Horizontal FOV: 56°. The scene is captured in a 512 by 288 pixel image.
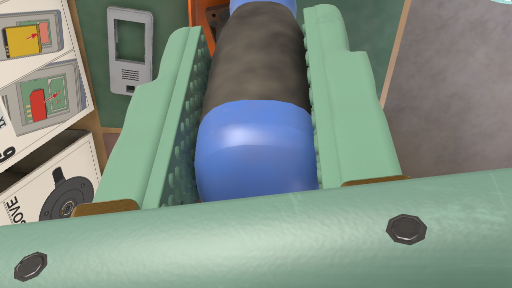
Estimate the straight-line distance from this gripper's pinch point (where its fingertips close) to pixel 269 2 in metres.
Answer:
0.02

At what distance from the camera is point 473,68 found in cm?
149.0

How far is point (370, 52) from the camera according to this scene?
561 millimetres

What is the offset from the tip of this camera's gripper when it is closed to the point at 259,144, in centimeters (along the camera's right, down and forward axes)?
(0.0, 3.1, -4.7)

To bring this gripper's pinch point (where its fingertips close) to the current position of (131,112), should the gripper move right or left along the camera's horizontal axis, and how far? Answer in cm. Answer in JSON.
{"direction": "left", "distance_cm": 3.0}

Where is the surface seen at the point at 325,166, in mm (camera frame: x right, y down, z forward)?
(13, 4, 90)

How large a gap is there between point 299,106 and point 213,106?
2.0 centimetres

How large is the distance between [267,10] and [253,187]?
0.220ft

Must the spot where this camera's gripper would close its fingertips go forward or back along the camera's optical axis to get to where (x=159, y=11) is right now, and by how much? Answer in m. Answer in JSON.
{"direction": "forward", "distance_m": 0.384}

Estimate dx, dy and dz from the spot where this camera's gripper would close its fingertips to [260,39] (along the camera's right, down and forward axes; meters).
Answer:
(0.001, 0.002, -0.017)

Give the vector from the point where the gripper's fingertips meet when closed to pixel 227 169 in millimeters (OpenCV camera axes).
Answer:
(-7, 36, -45)

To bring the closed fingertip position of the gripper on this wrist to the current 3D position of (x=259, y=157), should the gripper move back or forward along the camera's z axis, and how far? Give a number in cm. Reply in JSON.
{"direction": "back", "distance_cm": 4.6}

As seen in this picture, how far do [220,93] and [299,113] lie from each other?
0.02 metres

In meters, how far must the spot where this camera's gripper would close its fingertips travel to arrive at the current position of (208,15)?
0.39

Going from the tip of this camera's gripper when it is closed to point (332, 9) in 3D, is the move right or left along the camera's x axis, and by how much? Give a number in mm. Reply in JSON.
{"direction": "right", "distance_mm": 21}

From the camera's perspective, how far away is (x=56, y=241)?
0.07 meters

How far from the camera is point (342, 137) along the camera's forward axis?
0.306 feet

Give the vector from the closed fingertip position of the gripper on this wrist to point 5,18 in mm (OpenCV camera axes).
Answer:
(-243, -91, 320)

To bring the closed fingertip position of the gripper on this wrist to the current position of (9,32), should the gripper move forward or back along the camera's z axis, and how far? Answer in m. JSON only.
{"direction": "forward", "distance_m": 0.328}

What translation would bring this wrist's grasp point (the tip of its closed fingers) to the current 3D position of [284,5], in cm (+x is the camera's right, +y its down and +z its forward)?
(0.9, -1.5, 1.1)
